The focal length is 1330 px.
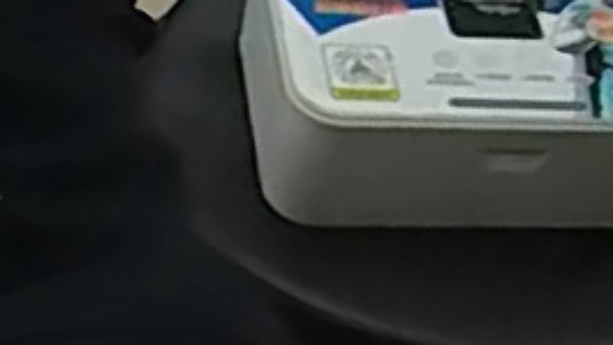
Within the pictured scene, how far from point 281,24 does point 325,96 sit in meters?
0.054

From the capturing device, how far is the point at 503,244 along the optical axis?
672mm

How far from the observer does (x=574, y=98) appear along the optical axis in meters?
0.637

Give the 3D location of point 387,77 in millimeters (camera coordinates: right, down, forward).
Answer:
(38, -45, 623)

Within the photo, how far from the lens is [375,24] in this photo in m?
0.644

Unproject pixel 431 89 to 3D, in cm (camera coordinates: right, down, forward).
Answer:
(5.9, -3.9, 62.3)

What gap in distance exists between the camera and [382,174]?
2.116 ft

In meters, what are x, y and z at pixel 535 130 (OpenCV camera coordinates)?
(0.108, -0.020, 0.626)

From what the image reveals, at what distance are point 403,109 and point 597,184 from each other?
0.112 m

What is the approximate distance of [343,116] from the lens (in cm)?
61.6

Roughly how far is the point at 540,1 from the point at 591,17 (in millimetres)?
27

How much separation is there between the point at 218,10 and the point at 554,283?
260 millimetres

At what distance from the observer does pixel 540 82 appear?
2.089 ft

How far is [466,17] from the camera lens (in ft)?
2.192

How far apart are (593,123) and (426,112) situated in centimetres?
8.2

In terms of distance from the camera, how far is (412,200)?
663 mm

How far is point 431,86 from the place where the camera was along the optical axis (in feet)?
2.046

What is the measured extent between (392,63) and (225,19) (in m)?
0.176
